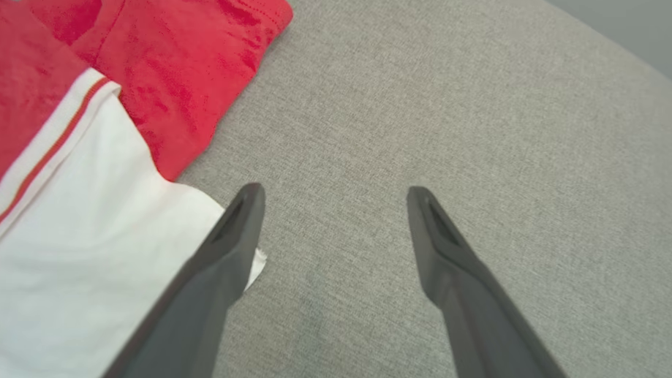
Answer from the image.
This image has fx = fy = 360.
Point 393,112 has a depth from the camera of 0.23 m.
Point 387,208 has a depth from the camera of 0.21 m.
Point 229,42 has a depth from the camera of 0.20 m.
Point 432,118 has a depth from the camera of 0.24 m.
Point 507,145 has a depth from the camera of 0.25 m.
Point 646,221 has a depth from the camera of 0.27 m.
